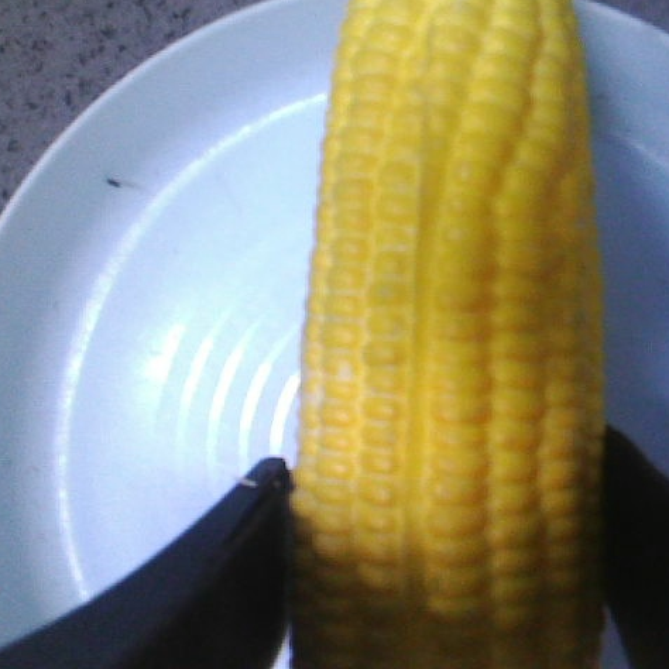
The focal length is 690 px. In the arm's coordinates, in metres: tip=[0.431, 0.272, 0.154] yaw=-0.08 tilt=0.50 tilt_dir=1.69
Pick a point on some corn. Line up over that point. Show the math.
Corn: at (446, 496)
Going straight down, the gripper lands at: (452, 504)
Offset right in the image ≈ 0.002 m
Offset up in the image ≈ 0.005 m
Image right, in the arm's axes = (cos(yaw), sin(yaw)) = (cos(-0.08), sin(-0.08)) = (0.997, -0.080)
Image up, in the arm's axes = (-sin(yaw), cos(yaw)) = (0.080, 0.997)
Move = offset right × image right + offset up × image up = 0.002 × (0.997, -0.080) + 0.005 × (0.080, 0.997) = (0.002, 0.005) m
Target = tip + move = (0.431, 0.272) + (0.002, 0.005) = (0.433, 0.277) m
Length of the move = √(0.002² + 0.005²) = 0.005 m
Already lined up (within 0.02 m)? 0.005 < 0.02, so yes
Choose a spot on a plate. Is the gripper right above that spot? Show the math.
Plate: at (148, 251)
Going straight down, the gripper lands at: (452, 504)
Offset right in the image ≈ -0.066 m
Offset up in the image ≈ 0.051 m
Image right, in the arm's axes = (cos(yaw), sin(yaw)) = (cos(-0.08), sin(-0.08)) = (0.997, -0.080)
Image up, in the arm's axes = (-sin(yaw), cos(yaw)) = (0.080, 0.997)
Move = offset right × image right + offset up × image up = -0.066 × (0.997, -0.080) + 0.051 × (0.080, 0.997) = (-0.062, 0.056) m
Target = tip + move = (0.431, 0.272) + (-0.062, 0.056) = (0.369, 0.328) m
Length of the move = √((-0.062)² + 0.056²) = 0.084 m
Lined up (within 0.02 m)? 0.084 ≥ 0.02, so no
